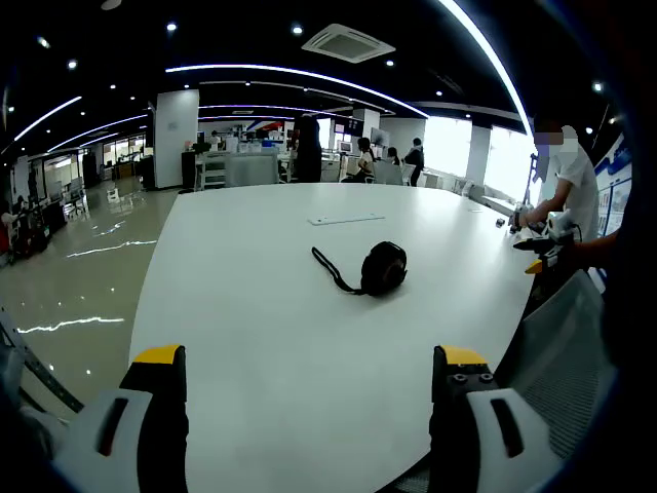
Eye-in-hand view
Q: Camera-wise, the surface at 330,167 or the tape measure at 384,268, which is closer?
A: The tape measure at 384,268
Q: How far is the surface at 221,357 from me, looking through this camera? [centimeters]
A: 22.6 centimeters
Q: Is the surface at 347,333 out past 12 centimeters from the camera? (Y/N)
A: Y
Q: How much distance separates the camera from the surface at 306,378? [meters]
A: 0.220 meters
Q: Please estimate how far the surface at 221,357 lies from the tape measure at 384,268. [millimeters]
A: 278 millimeters
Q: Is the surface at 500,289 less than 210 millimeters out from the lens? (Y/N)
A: N
